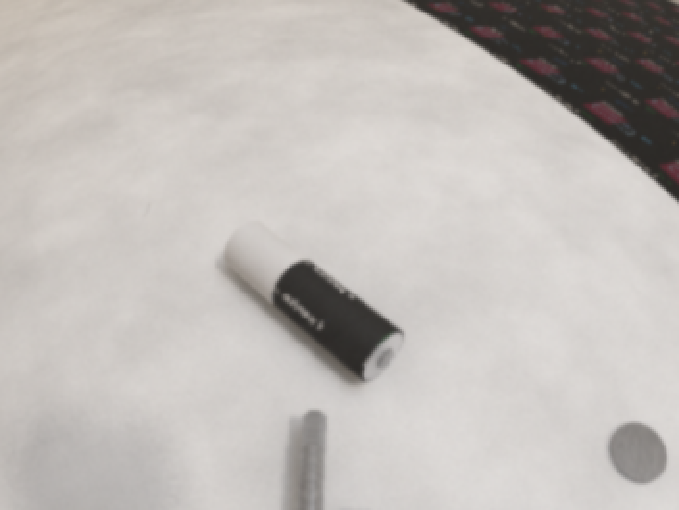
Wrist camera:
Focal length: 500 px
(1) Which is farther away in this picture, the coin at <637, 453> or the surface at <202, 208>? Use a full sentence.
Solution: From the camera's viewpoint, the farther of the coin at <637, 453> and the surface at <202, 208> is the surface at <202, 208>.
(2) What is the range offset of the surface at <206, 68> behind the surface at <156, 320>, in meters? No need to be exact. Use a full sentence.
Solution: Depth-wise, the surface at <206, 68> exceeds the surface at <156, 320> by 0.14 m.
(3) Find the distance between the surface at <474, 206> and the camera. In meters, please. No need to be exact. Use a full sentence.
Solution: The range from the camera to the surface at <474, 206> is 0.20 m.
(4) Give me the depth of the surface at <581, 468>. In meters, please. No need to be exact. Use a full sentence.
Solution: The distance from the camera to the surface at <581, 468> is 0.12 m.
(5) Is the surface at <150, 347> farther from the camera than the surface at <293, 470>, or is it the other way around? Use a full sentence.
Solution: Between the surface at <150, 347> and the surface at <293, 470>, the one lying at greater depth is the surface at <150, 347>.
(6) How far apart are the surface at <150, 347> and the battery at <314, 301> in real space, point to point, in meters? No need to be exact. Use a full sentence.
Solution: The estimated distance from the battery at <314, 301> to the surface at <150, 347> is 0.06 m.
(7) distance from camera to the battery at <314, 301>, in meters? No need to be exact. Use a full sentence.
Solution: Looking through the camera, the battery at <314, 301> is about 0.14 m away.
